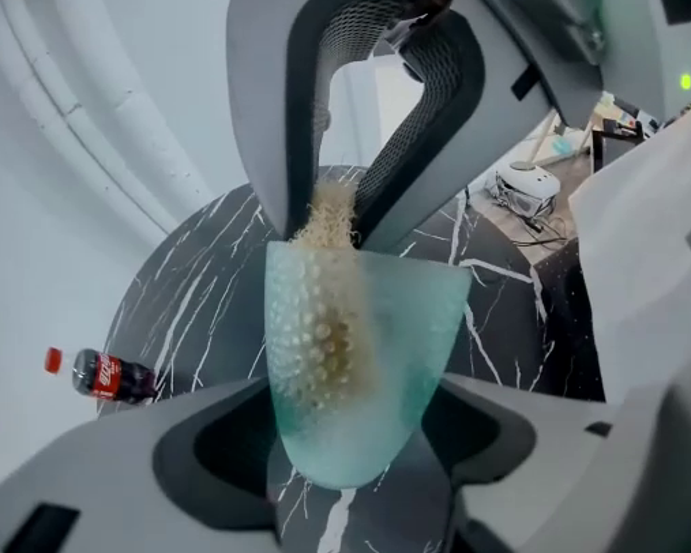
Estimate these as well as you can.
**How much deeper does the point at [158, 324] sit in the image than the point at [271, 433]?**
About 18.7 cm

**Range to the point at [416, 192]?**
About 6.1 cm

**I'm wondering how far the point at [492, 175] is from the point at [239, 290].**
About 170.6 cm

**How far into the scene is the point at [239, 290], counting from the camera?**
About 27.8 cm

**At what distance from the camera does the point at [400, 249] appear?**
About 26.6 cm

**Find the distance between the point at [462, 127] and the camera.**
About 4.5 cm

